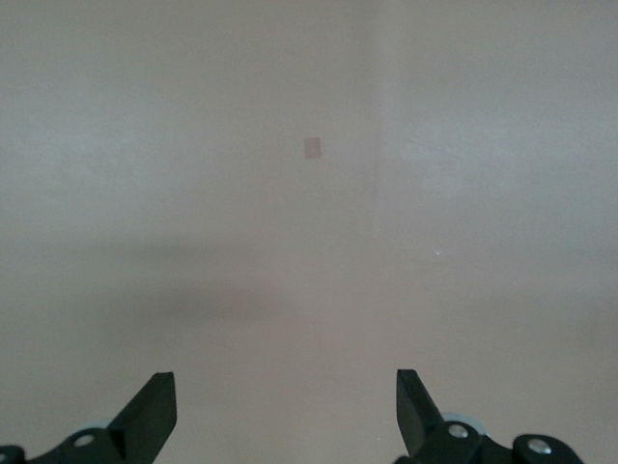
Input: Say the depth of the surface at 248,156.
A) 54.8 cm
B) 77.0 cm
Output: A
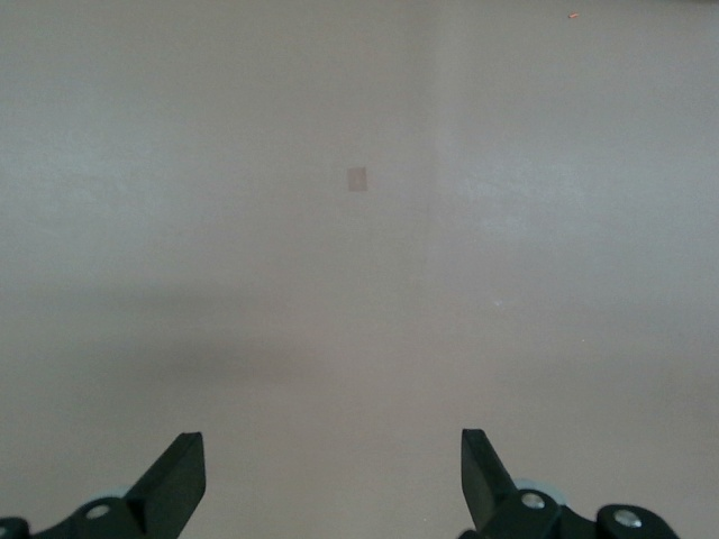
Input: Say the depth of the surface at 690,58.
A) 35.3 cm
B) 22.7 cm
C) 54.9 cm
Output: C
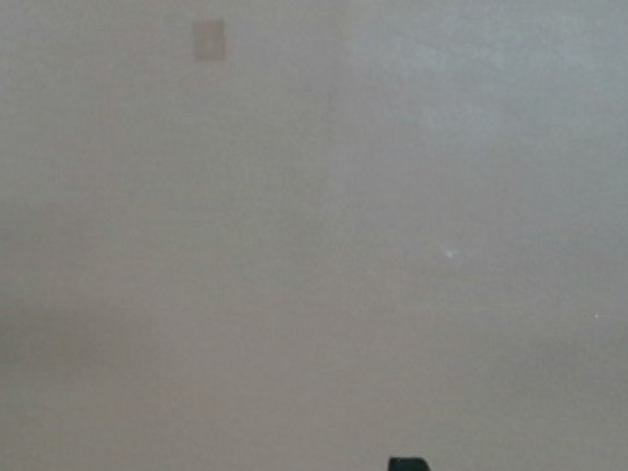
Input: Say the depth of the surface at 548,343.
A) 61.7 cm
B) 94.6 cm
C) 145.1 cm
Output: A
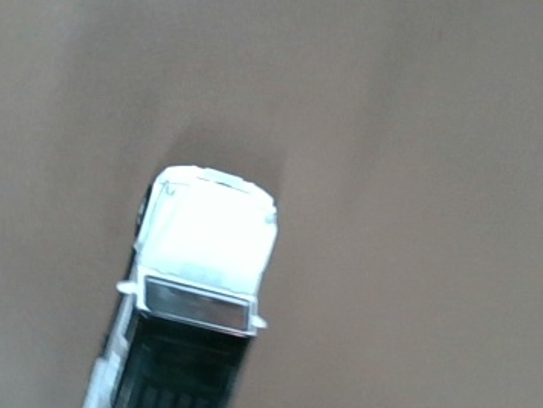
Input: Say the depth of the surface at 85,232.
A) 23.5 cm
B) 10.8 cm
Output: A
